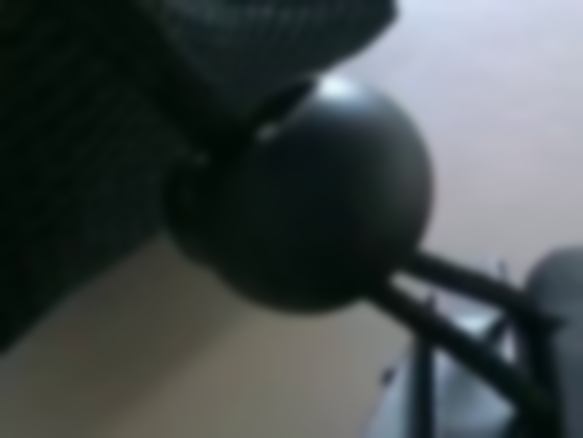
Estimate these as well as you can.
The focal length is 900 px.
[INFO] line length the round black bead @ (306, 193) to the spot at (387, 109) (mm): 11
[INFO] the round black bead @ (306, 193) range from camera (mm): 70
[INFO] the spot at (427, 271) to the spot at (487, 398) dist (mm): 13
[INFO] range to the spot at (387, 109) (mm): 75
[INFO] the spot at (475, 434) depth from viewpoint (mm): 66
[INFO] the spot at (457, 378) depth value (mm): 71
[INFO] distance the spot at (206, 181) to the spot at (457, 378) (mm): 25
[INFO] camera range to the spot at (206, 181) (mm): 71
